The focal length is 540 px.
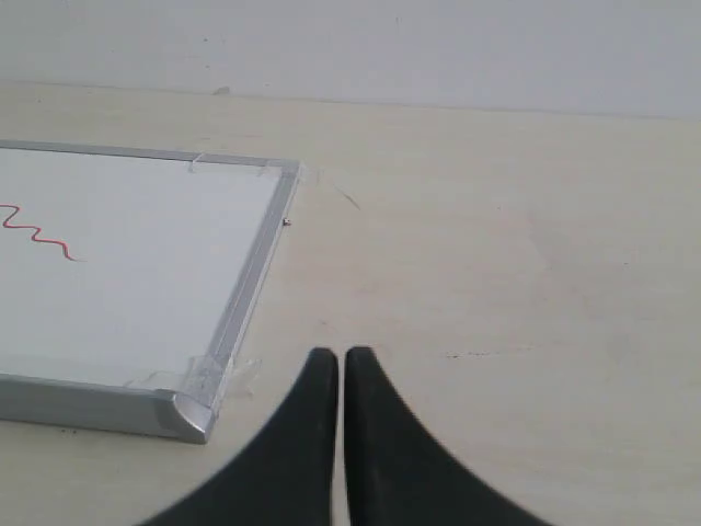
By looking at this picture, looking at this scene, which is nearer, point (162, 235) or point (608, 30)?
point (162, 235)

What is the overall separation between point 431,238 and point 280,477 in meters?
0.37

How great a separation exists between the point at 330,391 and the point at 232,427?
21.7cm

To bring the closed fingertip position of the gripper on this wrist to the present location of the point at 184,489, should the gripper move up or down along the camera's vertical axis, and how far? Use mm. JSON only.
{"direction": "down", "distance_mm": 91}

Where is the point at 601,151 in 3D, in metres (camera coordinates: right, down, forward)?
(0.261, -0.092, 0.563)

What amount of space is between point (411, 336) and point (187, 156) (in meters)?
0.31

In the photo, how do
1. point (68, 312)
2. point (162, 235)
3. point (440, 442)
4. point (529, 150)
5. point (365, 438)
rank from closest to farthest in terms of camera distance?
point (365, 438), point (440, 442), point (68, 312), point (162, 235), point (529, 150)

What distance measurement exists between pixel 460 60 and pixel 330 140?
178 millimetres

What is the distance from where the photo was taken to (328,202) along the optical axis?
0.48 metres

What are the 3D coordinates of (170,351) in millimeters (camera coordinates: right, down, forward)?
(-111, 69, 338)

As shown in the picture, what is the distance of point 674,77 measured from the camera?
595mm

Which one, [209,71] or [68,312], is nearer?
[68,312]

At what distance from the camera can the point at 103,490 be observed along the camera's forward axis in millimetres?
269

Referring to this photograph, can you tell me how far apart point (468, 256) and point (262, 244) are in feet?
0.53

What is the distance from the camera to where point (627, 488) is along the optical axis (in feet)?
0.90

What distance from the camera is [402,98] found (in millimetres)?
646

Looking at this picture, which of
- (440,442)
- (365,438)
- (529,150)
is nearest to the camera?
(365,438)

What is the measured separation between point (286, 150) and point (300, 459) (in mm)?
497

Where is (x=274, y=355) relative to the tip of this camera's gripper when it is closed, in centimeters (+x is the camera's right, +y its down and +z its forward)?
(-4.6, 4.0, 21.7)

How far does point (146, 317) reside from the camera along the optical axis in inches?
14.21

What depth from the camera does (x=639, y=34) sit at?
1.872ft

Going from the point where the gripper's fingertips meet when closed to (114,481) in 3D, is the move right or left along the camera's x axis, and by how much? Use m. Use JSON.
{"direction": "left", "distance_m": 0.117}

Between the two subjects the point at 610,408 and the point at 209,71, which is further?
the point at 209,71

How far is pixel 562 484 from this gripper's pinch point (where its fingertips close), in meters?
0.21

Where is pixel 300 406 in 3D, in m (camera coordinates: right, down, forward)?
(-0.009, 0.030, 0.099)

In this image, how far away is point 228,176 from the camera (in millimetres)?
510

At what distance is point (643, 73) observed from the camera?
59.7 cm
